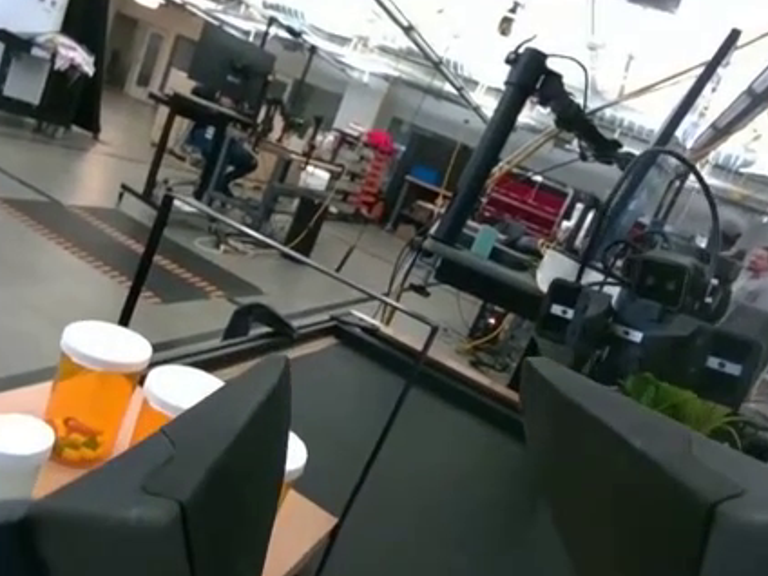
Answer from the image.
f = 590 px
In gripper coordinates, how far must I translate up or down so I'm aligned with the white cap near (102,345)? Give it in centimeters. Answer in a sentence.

For the arm to point straight at the white cap near (102,345), its up/down shift in the end effector's frame is 8.6 centimeters down.

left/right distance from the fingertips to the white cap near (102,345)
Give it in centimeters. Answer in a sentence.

Laterally, the white cap near (102,345) lies away from the gripper tips by 14.7 centimeters left.

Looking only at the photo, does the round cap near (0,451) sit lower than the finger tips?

Yes.

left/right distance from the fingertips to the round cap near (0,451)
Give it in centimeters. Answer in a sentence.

Laterally, the round cap near (0,451) lies away from the gripper tips by 15.4 centimeters left.

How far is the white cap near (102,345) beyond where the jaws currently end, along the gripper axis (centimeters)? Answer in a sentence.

The along-axis distance from the fingertips to the white cap near (102,345) works out to 18.7 centimeters.

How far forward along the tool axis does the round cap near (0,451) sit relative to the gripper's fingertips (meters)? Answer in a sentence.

In the gripper's forward direction, the gap from the tips to the round cap near (0,451) measures 0.101 meters.

